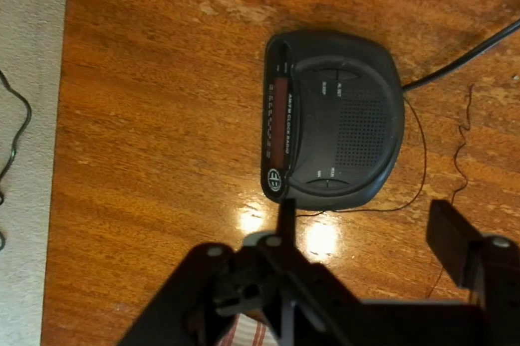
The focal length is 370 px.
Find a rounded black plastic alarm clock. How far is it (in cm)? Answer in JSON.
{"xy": [322, 124], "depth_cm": 26.4}
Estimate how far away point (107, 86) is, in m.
0.307
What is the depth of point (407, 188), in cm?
32.6
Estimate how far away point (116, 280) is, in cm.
36.6
